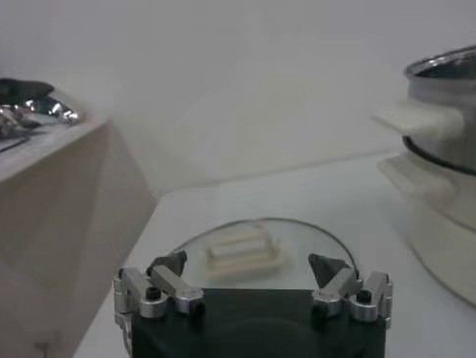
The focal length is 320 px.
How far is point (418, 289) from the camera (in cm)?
34.7
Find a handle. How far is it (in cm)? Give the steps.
Pixel: (418, 119)
Edge pixels: (377, 113), (463, 125)
Size in pixels = sqrt((463 - 377)^2 + (125 - 113)^2) = 87 px
Actual size: about 7.2 cm
Distance from the camera = focal length * actual size / size in pixels = 320 * 7.2 / 87 = 26.5 cm
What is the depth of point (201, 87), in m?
0.659
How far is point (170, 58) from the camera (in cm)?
64.1
